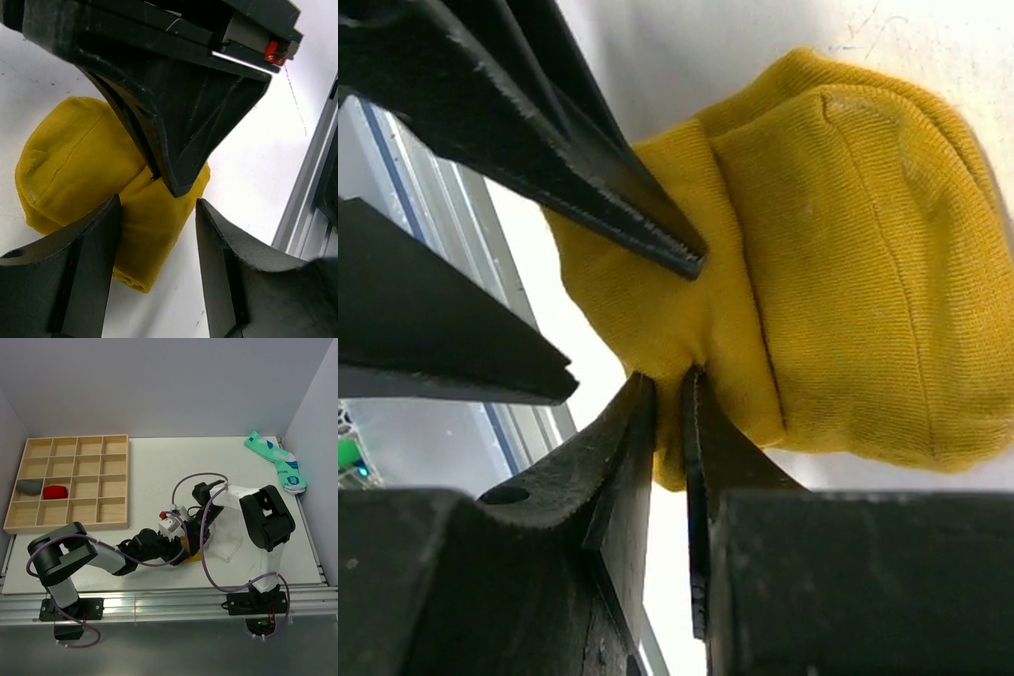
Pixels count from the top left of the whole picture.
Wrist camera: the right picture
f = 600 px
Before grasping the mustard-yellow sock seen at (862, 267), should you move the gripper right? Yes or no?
Yes.
